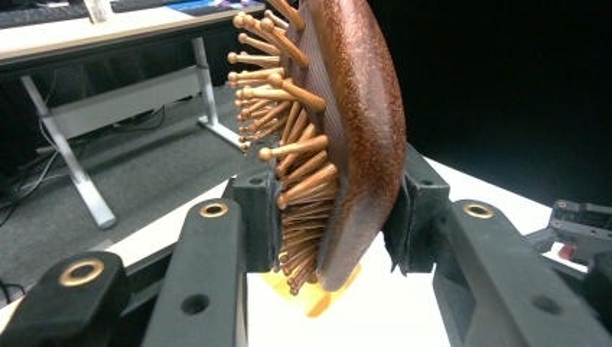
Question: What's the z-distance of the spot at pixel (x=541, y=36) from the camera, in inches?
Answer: 21.1 inches.

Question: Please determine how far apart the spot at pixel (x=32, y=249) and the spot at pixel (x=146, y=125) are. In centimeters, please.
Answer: 94.9 centimeters.

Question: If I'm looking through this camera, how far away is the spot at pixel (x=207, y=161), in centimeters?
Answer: 165.2 centimeters.

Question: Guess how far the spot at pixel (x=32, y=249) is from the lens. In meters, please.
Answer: 1.204 meters.

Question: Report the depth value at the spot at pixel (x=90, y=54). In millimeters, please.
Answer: 842 millimeters.

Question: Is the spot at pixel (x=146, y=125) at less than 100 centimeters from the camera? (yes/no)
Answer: No.

